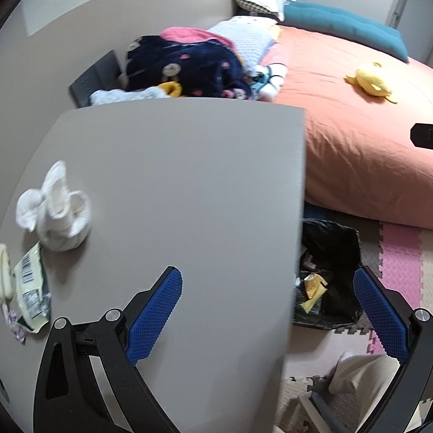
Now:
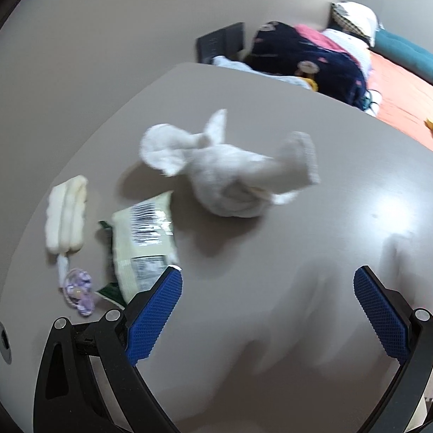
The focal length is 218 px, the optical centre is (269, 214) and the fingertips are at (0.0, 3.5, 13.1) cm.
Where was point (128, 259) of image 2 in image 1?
[22, 296]
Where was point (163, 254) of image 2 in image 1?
[36, 288]
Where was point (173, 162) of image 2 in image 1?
[32, 220]
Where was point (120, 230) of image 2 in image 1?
[17, 276]
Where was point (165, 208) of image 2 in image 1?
[36, 255]
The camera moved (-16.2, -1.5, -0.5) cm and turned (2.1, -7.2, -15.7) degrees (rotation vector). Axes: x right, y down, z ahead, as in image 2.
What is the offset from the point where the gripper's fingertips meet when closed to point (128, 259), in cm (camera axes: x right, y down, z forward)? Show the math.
In image 1: (22, 296)
Lens distortion: too large to triangulate
Depth by eye ≈ 13.1 cm
Right of the camera ≈ -10.1 cm
Down from the camera ≈ 3.3 cm
From the fingertips = (right, down, depth) − fingertips = (-10.1, 3.3, 13.1) − (0.0, 3.5, 13.1) = (-10.1, -0.2, 0.0) cm
Between the fingers? no
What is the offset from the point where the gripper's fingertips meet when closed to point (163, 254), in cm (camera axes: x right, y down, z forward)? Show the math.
In image 1: (36, 288)
Lens distortion: too large to triangulate
Depth by eye ≈ 14.6 cm
Right of the camera ≈ -7.9 cm
Down from the camera ≈ 3.0 cm
From the fingertips = (right, down, depth) − fingertips = (-7.9, 3.0, 14.6) − (0.0, 3.5, 13.1) = (-7.9, -0.5, 1.5) cm
Between the fingers? no
